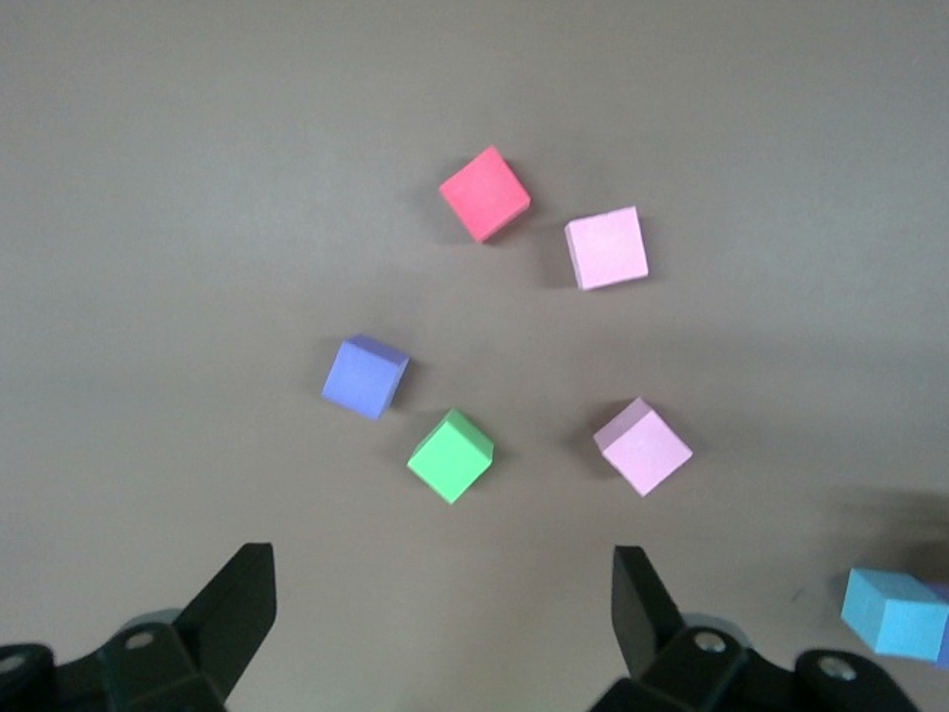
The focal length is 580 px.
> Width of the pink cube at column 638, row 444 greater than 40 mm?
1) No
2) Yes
2) Yes
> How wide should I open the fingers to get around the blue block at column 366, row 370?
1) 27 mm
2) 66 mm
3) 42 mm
2) 66 mm
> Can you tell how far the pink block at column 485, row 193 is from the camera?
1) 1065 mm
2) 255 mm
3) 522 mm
3) 522 mm
